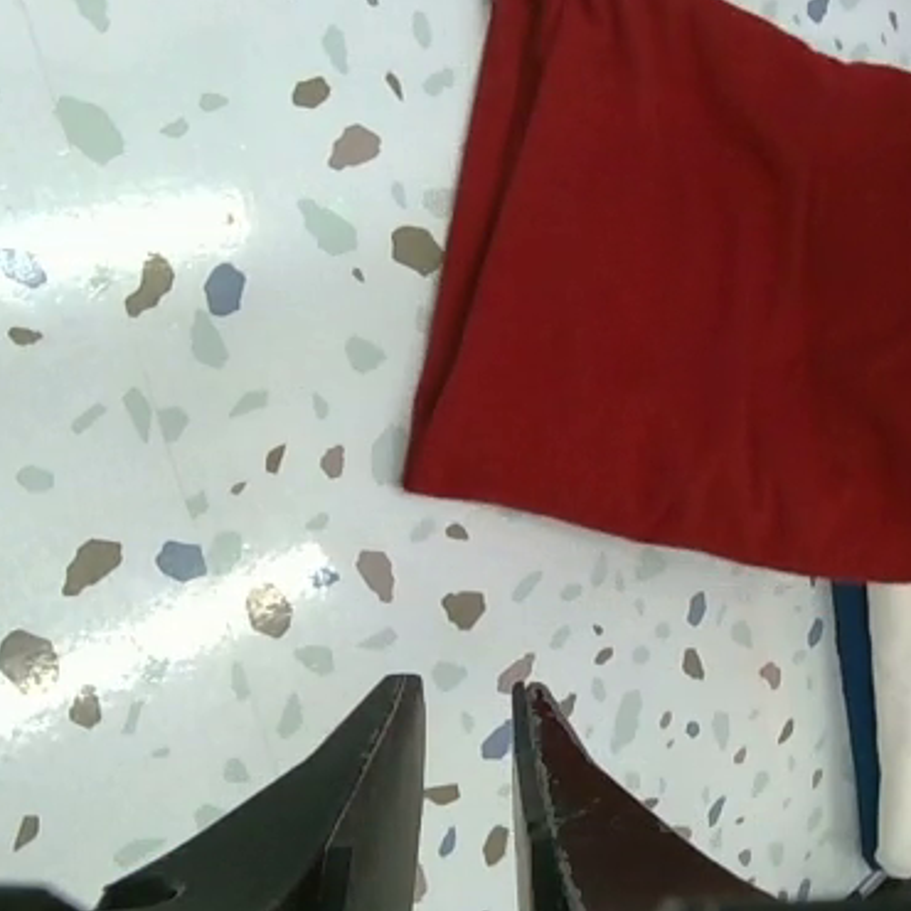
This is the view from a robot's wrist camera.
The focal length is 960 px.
Does reaching the red cloth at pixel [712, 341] mean moving the hand left or right?
Answer: Should be right.
What's the range from the camera to the red cloth in m?
Answer: Maybe 0.400m.
